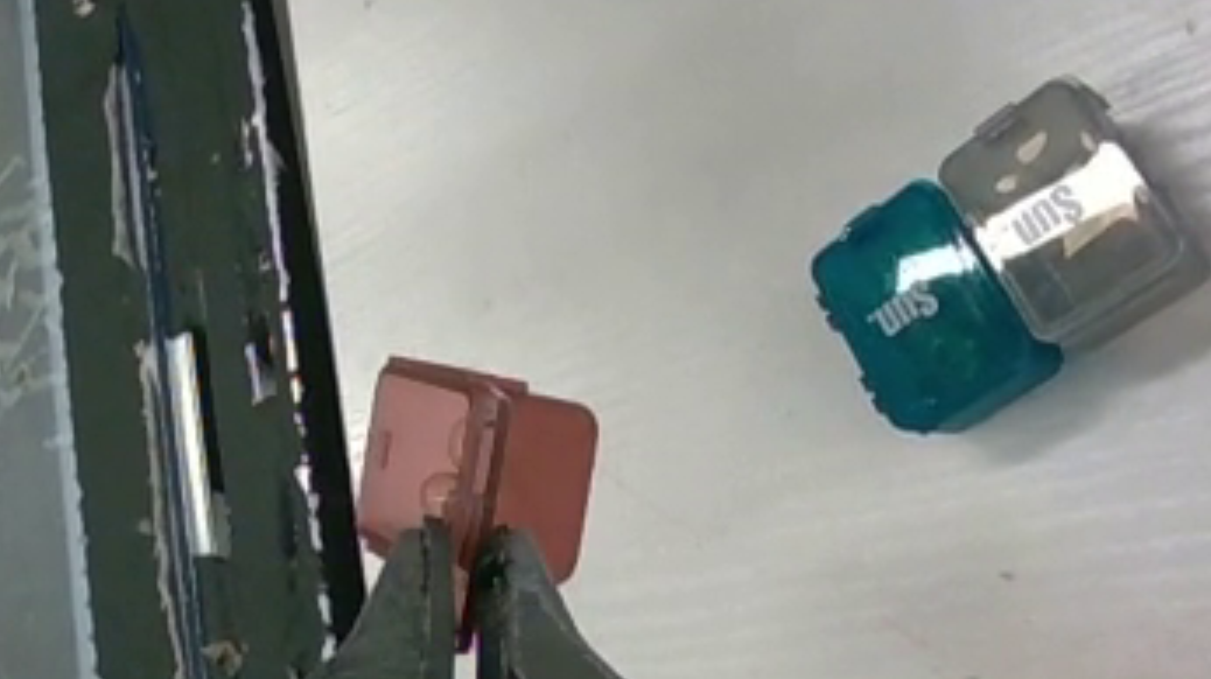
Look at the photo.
Prompt: The teal container at (946, 351) less wide than 0.01m?
a: No b: Yes
Response: a

Prompt: Along whichever side is longest, how long is the teal container at (946, 351)?
a: 0.03m b: 0.11m c: 0.07m d: 0.04m
Response: d

Prompt: how far away is the teal container at (946, 351) from the camera in this shot
a: 0.23m b: 0.11m
Response: a

